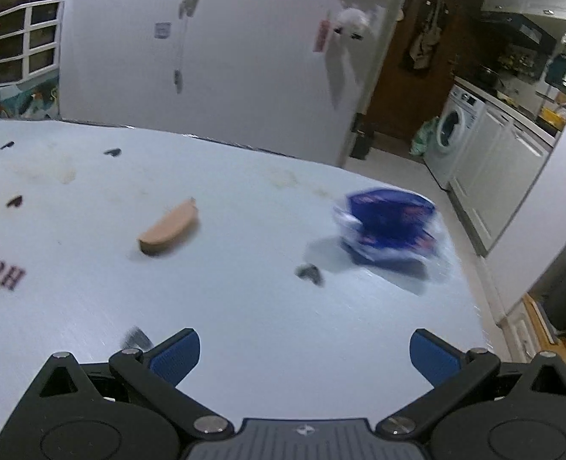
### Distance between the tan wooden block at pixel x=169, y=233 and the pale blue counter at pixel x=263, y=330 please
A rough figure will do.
133 mm

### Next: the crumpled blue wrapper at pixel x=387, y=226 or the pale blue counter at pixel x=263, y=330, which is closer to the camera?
The pale blue counter

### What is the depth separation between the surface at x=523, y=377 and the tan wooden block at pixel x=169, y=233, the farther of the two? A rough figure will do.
239 mm

